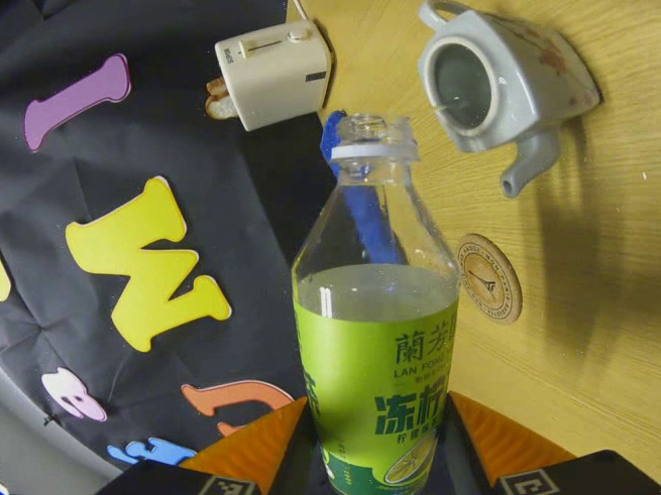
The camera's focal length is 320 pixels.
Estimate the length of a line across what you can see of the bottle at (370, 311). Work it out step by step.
Physical span: about 5.2 cm
Edge pixels: (295, 311), (456, 311)
Span in the image = 456 - 295 = 161 px
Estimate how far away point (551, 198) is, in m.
0.19
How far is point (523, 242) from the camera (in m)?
0.23
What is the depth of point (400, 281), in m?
0.09
